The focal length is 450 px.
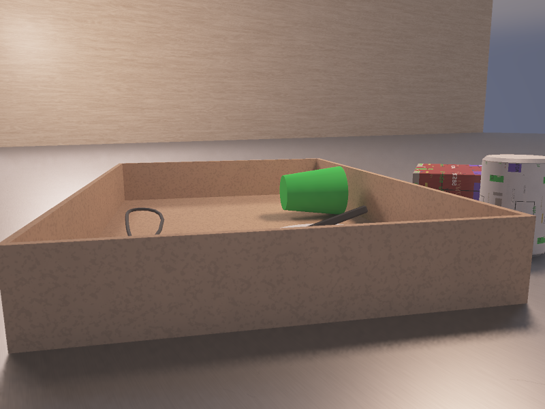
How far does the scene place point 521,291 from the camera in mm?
376

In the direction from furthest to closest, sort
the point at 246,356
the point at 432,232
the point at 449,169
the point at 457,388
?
the point at 449,169 > the point at 432,232 > the point at 246,356 > the point at 457,388

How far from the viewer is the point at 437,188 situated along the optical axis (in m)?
0.617

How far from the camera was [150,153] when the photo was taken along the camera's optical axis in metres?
2.215

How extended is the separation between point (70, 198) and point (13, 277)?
0.189 meters

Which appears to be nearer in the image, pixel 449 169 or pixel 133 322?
pixel 133 322

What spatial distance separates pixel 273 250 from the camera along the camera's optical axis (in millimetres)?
327

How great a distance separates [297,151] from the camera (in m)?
2.276

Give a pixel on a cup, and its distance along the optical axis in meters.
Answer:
(315,191), 0.683 meters

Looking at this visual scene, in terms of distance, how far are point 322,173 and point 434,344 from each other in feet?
1.357

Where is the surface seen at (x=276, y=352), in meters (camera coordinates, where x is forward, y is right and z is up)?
(0.303, 0.003, -0.099)

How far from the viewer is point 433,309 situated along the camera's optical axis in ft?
1.190

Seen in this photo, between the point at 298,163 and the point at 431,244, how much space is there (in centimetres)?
59.5

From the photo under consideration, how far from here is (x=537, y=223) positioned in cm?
49.5

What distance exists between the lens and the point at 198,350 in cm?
30.5

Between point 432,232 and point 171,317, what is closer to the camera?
point 171,317

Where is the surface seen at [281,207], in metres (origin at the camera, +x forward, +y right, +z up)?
(0.793, 0.015, -0.005)

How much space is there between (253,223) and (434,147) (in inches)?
82.58
